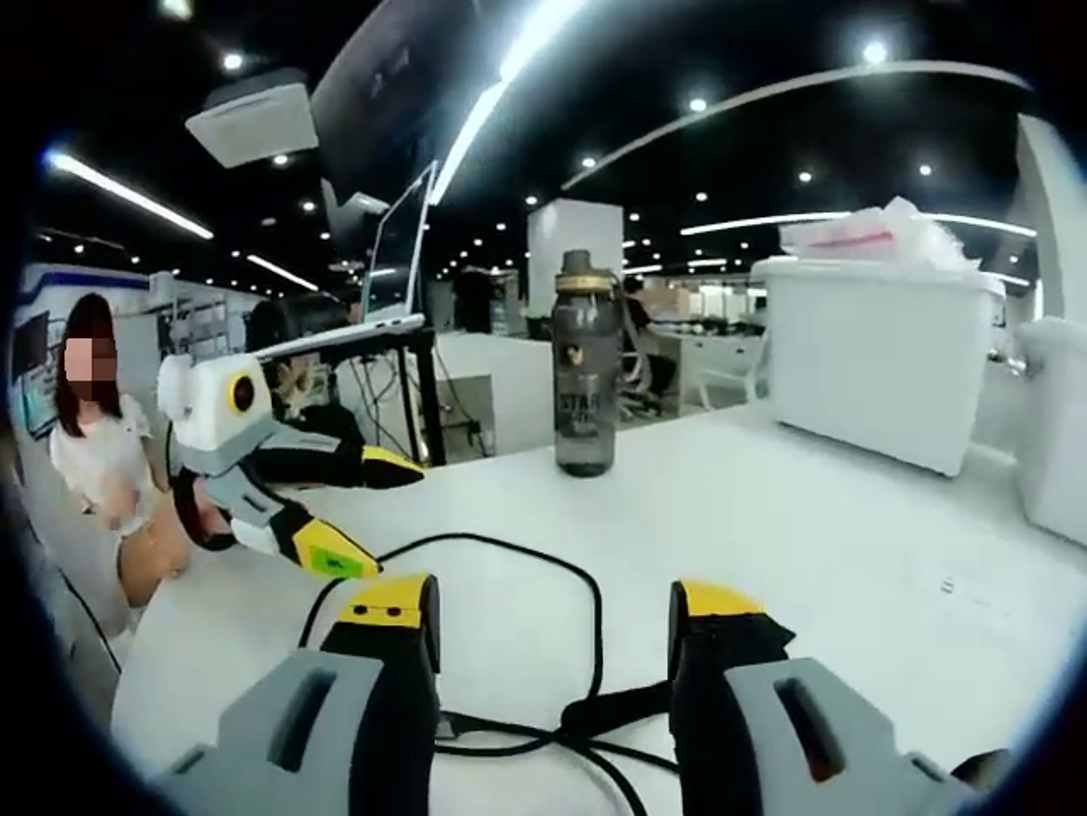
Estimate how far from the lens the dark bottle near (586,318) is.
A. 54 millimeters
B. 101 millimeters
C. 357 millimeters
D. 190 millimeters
C.

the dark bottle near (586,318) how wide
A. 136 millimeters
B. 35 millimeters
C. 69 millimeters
C.

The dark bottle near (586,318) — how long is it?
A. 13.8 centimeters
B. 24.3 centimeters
B.

